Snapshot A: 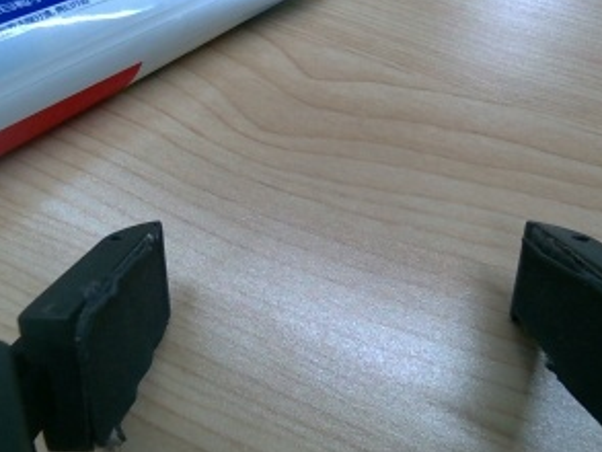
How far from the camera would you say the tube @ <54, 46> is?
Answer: 11.3 cm
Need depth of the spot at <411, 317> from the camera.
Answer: 10.4 cm
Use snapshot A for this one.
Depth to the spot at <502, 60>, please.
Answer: 14.2 cm
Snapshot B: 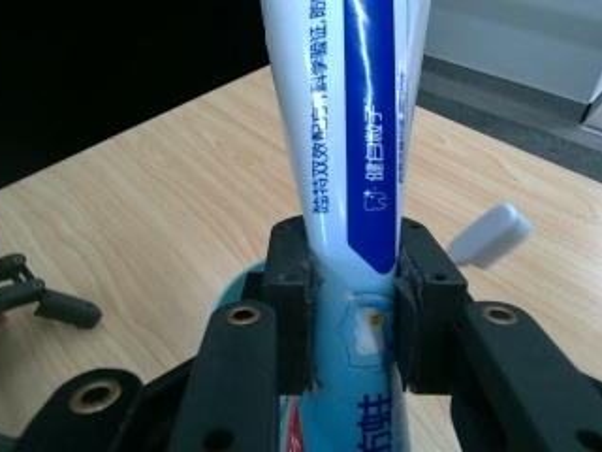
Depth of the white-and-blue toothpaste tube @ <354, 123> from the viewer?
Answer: 7.6 cm
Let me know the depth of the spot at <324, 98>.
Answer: 7.5 cm
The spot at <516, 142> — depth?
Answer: 139.3 cm
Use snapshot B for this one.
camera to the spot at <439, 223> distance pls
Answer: 35.0 cm
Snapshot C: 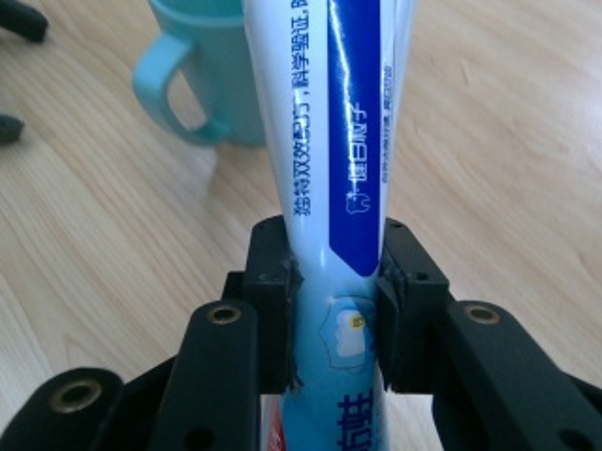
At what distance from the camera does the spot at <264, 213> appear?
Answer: 24.0 cm
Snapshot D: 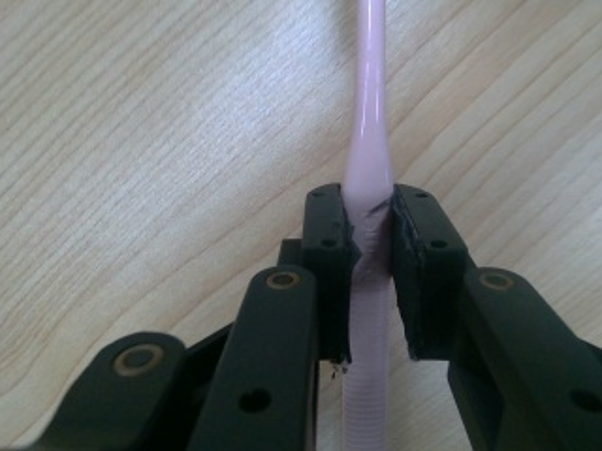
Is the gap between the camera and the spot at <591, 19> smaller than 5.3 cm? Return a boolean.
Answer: False
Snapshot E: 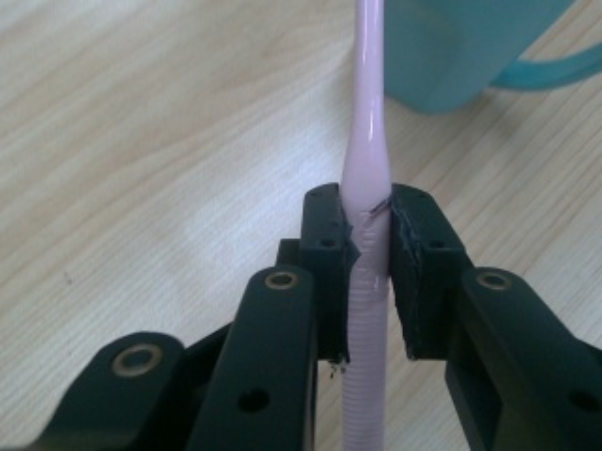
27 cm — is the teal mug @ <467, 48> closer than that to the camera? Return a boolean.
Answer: True
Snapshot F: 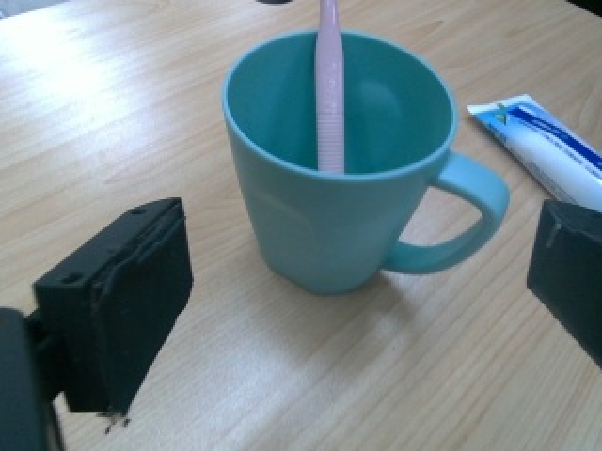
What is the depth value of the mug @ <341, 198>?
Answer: 13.6 cm
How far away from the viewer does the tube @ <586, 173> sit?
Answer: 23.3 cm
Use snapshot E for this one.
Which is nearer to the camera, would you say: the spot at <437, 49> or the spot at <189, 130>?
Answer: The spot at <437, 49>
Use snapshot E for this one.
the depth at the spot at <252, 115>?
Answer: 21.6 cm
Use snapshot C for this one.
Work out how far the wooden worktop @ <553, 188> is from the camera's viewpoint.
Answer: 24.1 cm
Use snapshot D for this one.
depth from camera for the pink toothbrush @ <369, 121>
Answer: 9.8 cm
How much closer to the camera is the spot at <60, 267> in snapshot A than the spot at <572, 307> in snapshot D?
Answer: 2.1 cm
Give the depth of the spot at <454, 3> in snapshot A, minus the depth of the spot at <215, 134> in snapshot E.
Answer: -5.8 cm
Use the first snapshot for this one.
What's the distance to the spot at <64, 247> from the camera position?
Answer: 11.3 cm
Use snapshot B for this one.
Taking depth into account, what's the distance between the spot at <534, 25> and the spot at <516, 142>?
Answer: 37.9 cm
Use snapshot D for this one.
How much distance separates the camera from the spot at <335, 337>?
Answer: 8.4 cm
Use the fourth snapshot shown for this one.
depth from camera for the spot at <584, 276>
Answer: 12.9 cm
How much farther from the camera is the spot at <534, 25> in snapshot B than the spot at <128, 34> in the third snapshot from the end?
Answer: 119.4 cm
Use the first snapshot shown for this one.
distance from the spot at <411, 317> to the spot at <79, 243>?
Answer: 8.4 cm
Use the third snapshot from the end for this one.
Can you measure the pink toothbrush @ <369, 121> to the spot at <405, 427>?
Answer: 10.8 cm
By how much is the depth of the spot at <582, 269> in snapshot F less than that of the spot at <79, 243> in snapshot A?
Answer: 3.8 cm
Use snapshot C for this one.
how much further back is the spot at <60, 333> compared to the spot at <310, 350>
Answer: 13.5 cm
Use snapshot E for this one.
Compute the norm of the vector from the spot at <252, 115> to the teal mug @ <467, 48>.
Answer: 11.0 cm
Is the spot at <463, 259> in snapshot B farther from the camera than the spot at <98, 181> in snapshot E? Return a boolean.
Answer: False
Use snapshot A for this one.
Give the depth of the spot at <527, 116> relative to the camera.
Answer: 13.1 cm
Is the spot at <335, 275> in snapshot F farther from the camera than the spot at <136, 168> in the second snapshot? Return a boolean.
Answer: False
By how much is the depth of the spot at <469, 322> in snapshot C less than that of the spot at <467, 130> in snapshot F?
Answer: 22.3 cm
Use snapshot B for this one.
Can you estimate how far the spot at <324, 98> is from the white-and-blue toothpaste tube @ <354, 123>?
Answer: 0.7 cm
